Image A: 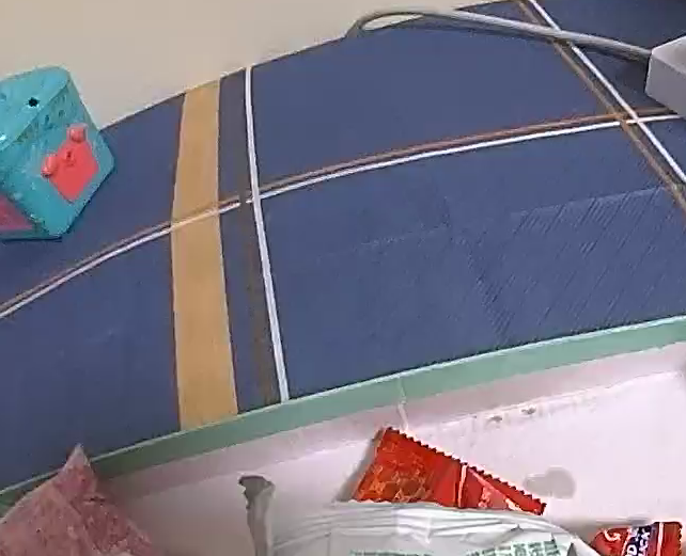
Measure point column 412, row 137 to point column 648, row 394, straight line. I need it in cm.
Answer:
18.4
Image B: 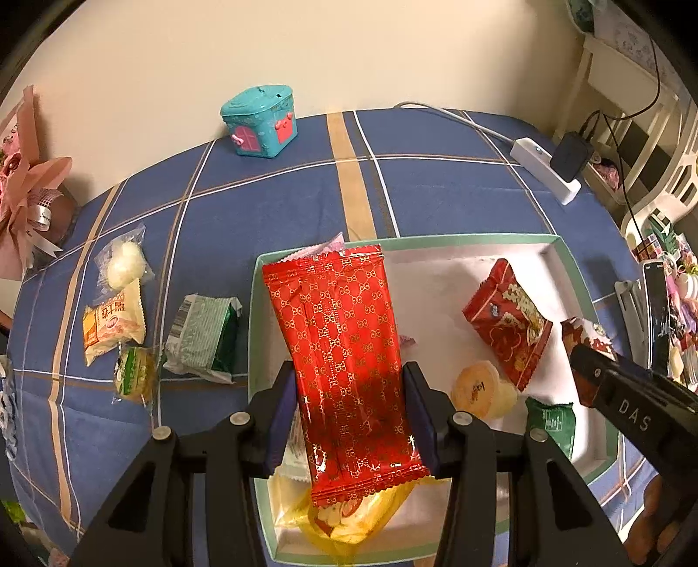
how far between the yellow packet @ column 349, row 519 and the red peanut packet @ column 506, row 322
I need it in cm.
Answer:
15.3
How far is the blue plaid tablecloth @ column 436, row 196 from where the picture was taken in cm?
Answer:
26.0
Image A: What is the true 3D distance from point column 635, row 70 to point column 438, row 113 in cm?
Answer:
12.3
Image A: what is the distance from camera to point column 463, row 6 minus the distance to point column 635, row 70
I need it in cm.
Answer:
8.6
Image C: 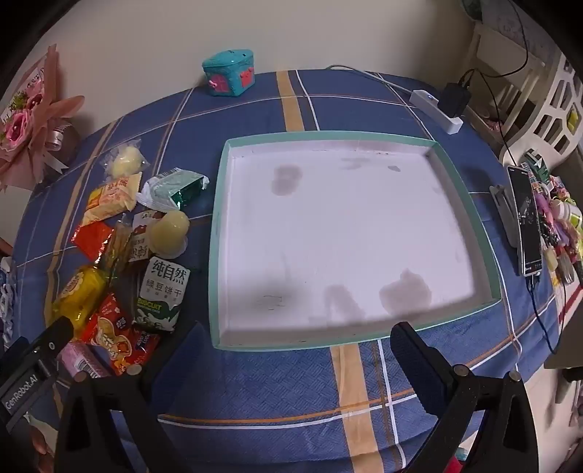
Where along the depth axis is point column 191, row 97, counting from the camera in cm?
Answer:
34.2
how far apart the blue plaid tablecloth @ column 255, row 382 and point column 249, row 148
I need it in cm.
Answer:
25.6
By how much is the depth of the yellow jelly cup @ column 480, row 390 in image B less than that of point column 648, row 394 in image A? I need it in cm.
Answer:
6.5
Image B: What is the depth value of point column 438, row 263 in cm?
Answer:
22.3
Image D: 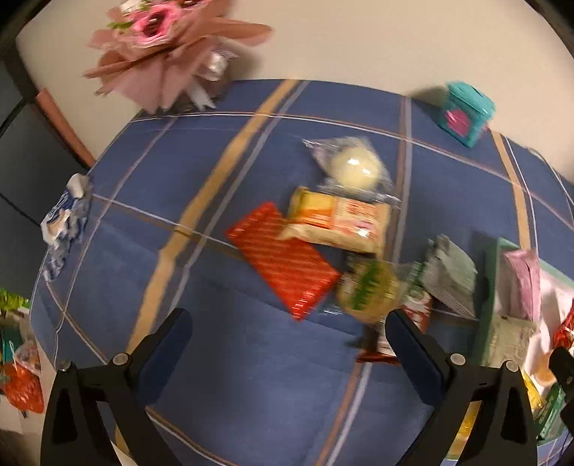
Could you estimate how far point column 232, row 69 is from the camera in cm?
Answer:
41.6
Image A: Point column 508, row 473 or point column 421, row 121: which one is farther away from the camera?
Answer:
point column 421, row 121
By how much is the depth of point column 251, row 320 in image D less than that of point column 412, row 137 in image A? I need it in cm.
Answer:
14.3
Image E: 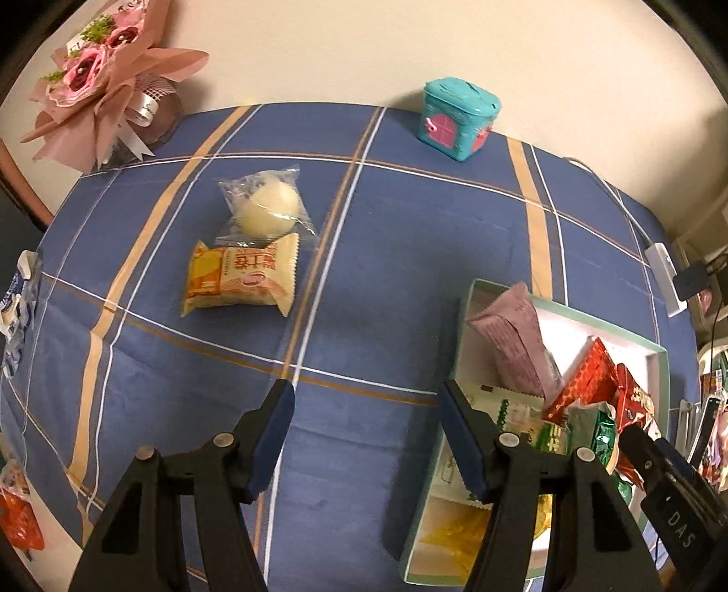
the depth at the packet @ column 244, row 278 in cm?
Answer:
19.0
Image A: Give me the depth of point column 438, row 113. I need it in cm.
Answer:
35.2
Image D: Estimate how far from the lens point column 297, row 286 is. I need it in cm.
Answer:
19.9
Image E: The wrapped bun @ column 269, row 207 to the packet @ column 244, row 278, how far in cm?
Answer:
6.6
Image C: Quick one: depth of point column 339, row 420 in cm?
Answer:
15.5
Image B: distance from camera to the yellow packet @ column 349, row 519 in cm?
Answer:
10.4
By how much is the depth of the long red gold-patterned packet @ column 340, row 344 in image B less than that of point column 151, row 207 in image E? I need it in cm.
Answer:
15.5
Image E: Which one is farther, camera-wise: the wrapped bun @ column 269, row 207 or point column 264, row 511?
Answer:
wrapped bun @ column 269, row 207
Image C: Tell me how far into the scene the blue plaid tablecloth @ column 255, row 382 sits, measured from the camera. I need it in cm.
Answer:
16.9
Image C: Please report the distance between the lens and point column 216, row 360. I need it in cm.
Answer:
17.6
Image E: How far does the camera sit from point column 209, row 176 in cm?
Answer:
28.6
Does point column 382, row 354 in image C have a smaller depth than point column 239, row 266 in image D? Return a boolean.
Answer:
true
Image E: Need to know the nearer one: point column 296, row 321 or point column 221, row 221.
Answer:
point column 296, row 321
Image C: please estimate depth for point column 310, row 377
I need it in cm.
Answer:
17.1
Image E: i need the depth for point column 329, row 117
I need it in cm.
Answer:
33.6
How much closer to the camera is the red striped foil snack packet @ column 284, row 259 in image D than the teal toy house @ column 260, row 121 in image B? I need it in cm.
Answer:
3.8
